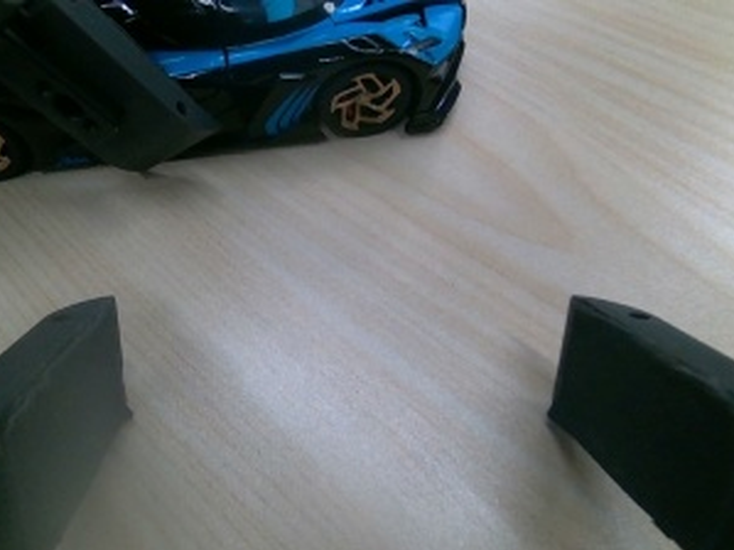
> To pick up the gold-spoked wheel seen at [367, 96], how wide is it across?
Roughly 0.9 inches
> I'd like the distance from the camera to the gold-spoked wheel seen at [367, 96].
Roughly 4.8 inches
